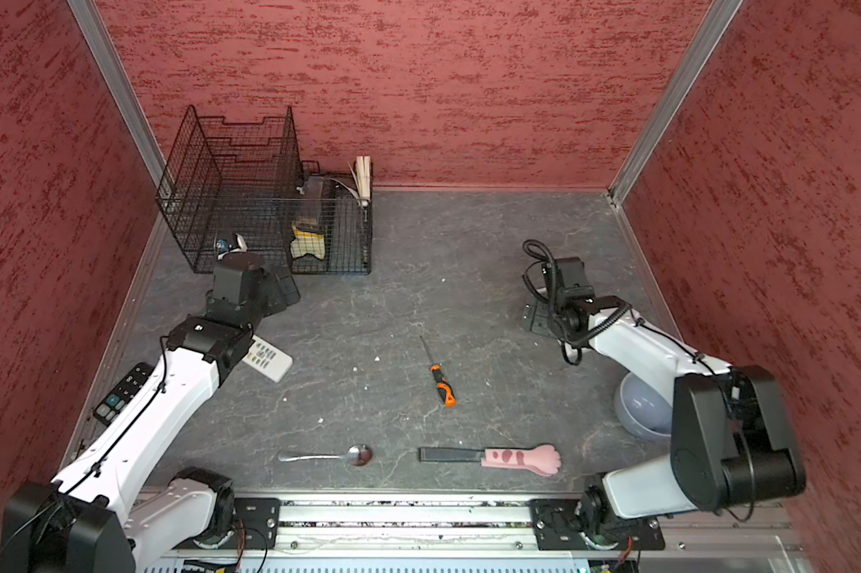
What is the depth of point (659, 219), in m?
1.12
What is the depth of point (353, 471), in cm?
80.7
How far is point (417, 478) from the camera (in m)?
0.80
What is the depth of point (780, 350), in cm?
78.1
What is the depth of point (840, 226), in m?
0.68
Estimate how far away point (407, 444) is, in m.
0.84
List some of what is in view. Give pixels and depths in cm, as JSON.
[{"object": "wooden sticks in rack", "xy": [362, 169], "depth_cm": 98.9}, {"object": "pink cat paw tool", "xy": [545, 459], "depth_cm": 79.4}, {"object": "metal spoon", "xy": [361, 455], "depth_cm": 79.8}, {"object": "orange black screwdriver", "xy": [446, 392], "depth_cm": 86.9}]
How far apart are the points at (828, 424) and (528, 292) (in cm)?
45.8
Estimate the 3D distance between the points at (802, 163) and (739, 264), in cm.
20.7
